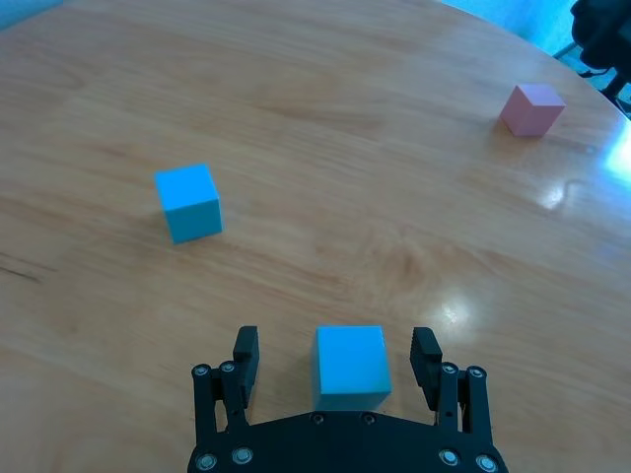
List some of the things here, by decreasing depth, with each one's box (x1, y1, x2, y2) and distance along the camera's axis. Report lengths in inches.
pink cube: [500, 84, 566, 136], 12.1 in
blue cube: [155, 164, 223, 243], 8.3 in
blue cube: [312, 326, 391, 411], 6.4 in

